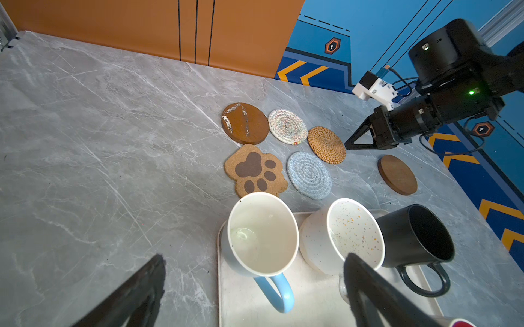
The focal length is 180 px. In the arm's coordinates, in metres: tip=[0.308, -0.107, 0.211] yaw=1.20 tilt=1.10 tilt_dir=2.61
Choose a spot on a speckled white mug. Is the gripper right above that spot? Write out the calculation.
Speckled white mug: pixel (339, 230)
Spot straight below the gripper: (208, 286)
Offset right in the picture ≈ 0.212 m
Offset up in the picture ≈ 0.076 m
Picture right, in the arm's axes = (cos(yaw), sin(yaw)) = (cos(1.20), sin(1.20)) = (0.362, 0.932)
Picture up, in the arm's axes = (-sin(yaw), cos(yaw)) = (-0.932, 0.362)
Move = offset right × picture right + offset up × picture up = 0.212 × (0.362, 0.932) + 0.076 × (-0.932, 0.362) = (0.006, 0.225) m
Goal = tip + move = (0.308, -0.107) + (0.006, 0.225) = (0.314, 0.118) m
Distance to move = √(0.006² + 0.225²) = 0.225 m
Lined up (within 0.02 m)? 0.225 ≥ 0.02, so no
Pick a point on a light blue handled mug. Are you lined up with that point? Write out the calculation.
Light blue handled mug: pixel (259, 234)
Spot straight below the gripper: (208, 286)
Offset right in the picture ≈ 0.067 m
Offset up in the picture ≈ 0.063 m
Picture right, in the arm's axes = (cos(yaw), sin(yaw)) = (cos(1.20), sin(1.20)) = (0.362, 0.932)
Picture up, in the arm's axes = (-sin(yaw), cos(yaw)) = (-0.932, 0.362)
Move = offset right × picture right + offset up × picture up = 0.067 × (0.362, 0.932) + 0.063 × (-0.932, 0.362) = (-0.034, 0.085) m
Goal = tip + move = (0.308, -0.107) + (-0.034, 0.085) = (0.274, -0.022) m
Distance to move = √((-0.034)² + 0.085²) = 0.092 m
Lined up (within 0.02 m)? 0.092 ≥ 0.02, so no
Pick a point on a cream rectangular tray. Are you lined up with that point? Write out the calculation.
Cream rectangular tray: pixel (321, 308)
Spot straight below the gripper: (208, 286)
Offset right in the picture ≈ 0.169 m
Offset up in the picture ≈ -0.026 m
Picture right, in the arm's axes = (cos(yaw), sin(yaw)) = (cos(1.20), sin(1.20)) = (0.362, 0.932)
Picture up, in the arm's axes = (-sin(yaw), cos(yaw)) = (-0.932, 0.362)
Move = offset right × picture right + offset up × picture up = 0.169 × (0.362, 0.932) + (-0.026) × (-0.932, 0.362) = (0.085, 0.148) m
Goal = tip + move = (0.308, -0.107) + (0.085, 0.148) = (0.393, 0.041) m
Distance to move = √(0.085² + 0.148²) = 0.171 m
Lined up (within 0.02 m)? 0.171 ≥ 0.02, so no
